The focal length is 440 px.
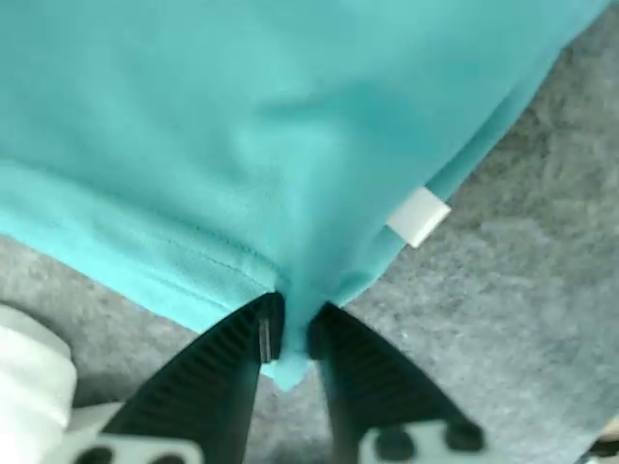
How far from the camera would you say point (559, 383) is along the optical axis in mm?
186

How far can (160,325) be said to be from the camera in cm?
14.2

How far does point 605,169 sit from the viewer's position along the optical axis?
141 millimetres

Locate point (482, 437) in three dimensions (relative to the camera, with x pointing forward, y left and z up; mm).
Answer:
(77, -32, -37)

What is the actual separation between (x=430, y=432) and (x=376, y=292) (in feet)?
0.244

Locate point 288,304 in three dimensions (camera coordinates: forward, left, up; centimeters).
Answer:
(12.6, 0.4, -2.2)

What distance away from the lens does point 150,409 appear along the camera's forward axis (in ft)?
0.282

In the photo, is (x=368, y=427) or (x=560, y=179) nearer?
(x=368, y=427)

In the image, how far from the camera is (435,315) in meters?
0.163

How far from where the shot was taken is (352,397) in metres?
0.090

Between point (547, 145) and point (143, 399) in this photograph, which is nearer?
point (143, 399)

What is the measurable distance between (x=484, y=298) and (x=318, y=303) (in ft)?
0.239

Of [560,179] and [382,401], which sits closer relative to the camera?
[382,401]

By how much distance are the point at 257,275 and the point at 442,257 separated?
0.064 metres

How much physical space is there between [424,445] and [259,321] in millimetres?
51

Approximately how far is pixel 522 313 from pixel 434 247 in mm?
55

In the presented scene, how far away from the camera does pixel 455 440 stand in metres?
0.077

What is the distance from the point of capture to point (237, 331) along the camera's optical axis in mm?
110

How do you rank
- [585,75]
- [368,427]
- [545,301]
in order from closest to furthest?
1. [368,427]
2. [585,75]
3. [545,301]

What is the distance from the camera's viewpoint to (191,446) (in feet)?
0.255

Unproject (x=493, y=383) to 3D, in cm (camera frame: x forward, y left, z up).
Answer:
(18.0, -7.8, -6.3)

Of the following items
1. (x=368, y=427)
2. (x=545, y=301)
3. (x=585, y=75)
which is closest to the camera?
(x=368, y=427)
